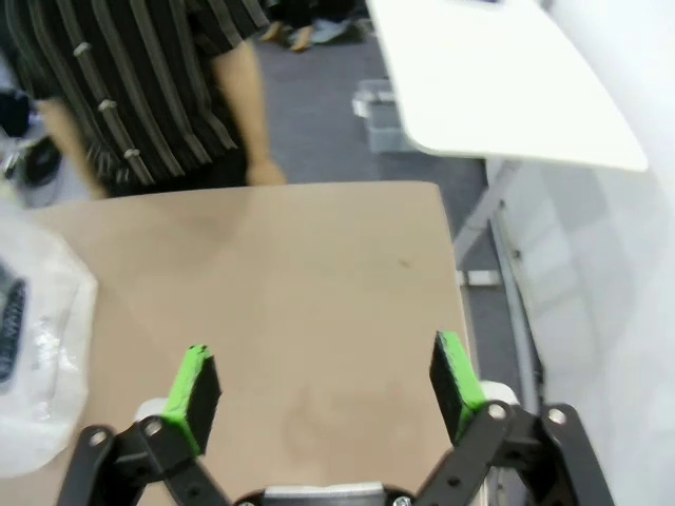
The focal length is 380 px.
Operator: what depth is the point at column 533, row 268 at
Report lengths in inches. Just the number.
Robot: 56.6
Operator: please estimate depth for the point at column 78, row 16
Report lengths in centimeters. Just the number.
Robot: 37.5
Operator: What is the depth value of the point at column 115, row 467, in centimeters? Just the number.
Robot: 7.7
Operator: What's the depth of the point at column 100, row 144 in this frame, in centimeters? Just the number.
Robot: 58.0
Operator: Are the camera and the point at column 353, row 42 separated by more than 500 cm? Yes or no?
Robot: No
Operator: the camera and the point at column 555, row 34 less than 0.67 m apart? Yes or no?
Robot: No
